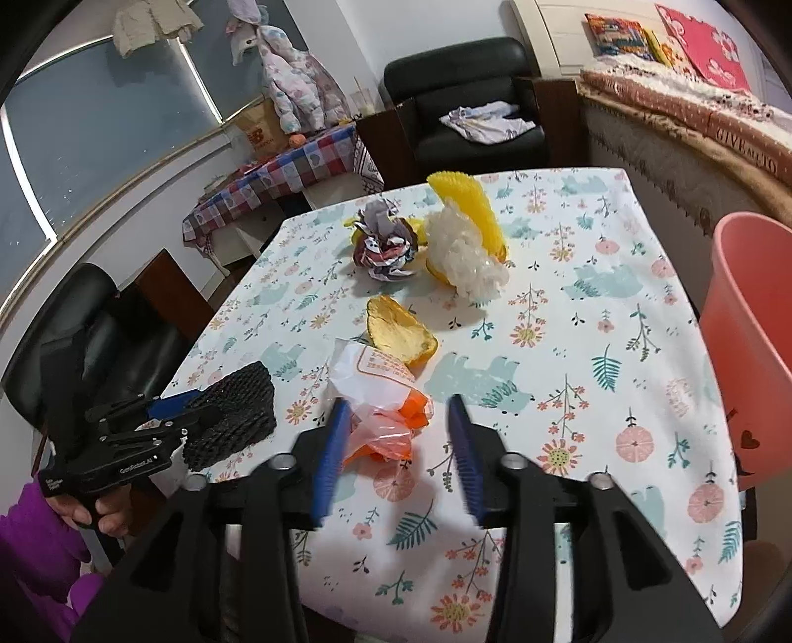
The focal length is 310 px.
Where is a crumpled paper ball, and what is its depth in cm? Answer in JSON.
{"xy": [386, 248], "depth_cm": 25.5}
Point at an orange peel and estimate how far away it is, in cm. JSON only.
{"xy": [401, 332], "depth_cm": 21.5}
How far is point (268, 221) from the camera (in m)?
1.794
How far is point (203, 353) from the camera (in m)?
0.312
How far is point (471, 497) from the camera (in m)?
0.075
